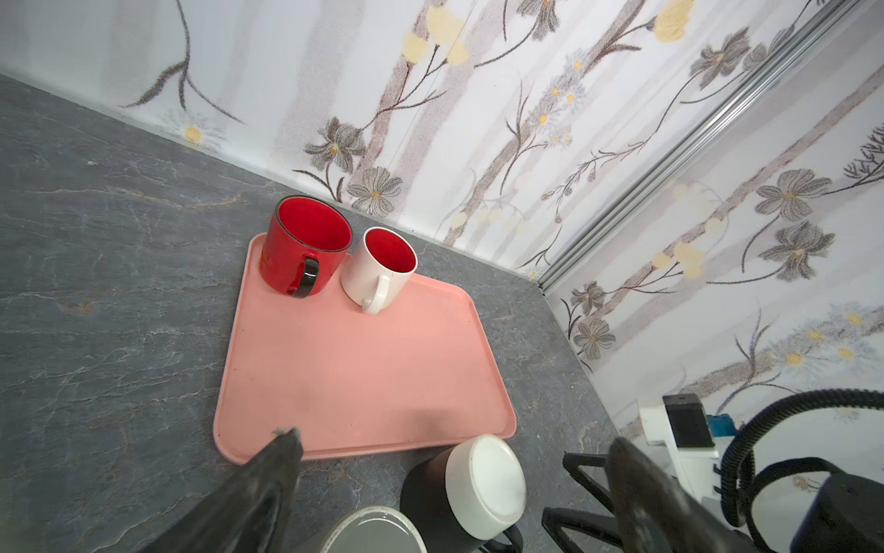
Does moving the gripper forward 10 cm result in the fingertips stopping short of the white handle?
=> yes
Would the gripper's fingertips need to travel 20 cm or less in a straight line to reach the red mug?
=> no
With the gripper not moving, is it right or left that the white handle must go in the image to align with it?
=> right
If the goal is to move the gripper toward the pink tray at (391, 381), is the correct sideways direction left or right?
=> left
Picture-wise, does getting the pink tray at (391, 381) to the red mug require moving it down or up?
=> up
